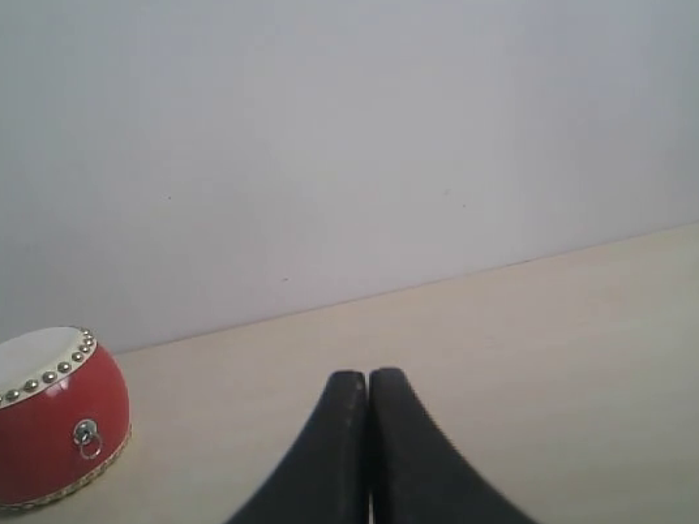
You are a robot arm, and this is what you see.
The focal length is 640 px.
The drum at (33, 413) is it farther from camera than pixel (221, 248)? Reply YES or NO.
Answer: NO
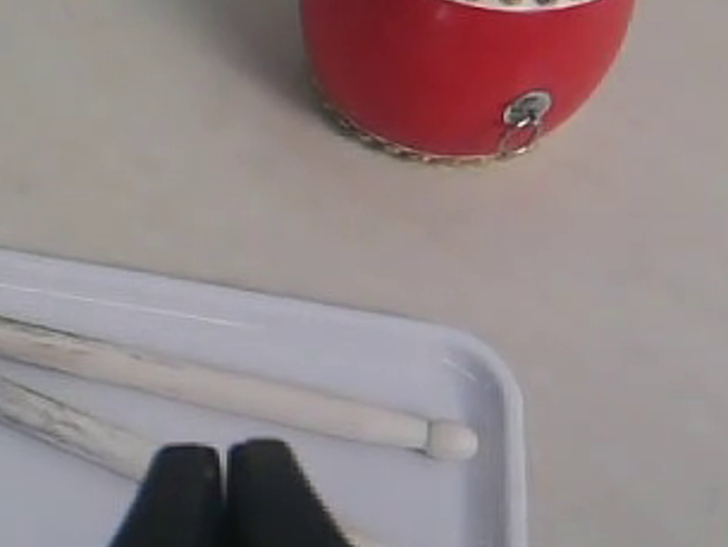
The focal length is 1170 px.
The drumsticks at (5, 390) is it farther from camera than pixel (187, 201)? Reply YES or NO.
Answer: NO
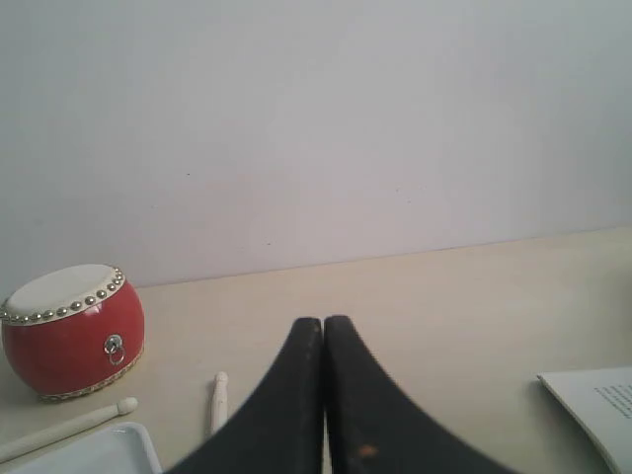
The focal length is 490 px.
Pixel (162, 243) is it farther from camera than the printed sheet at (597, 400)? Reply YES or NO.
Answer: YES
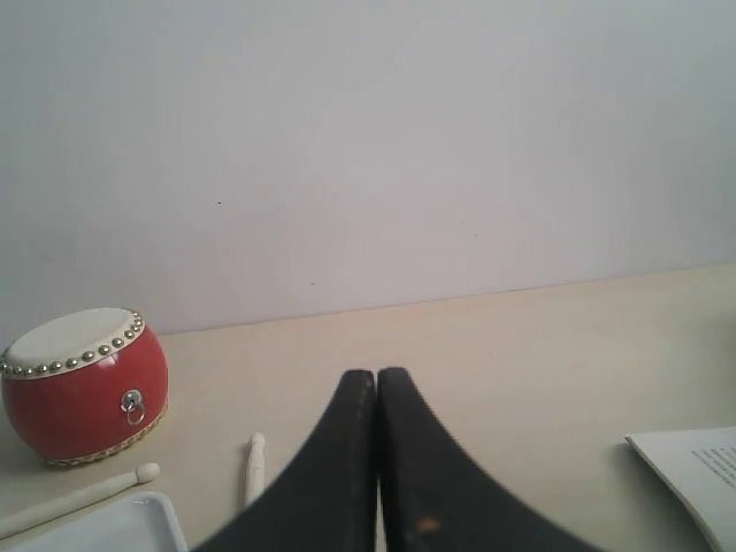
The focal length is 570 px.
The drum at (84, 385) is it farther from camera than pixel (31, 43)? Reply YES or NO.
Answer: NO
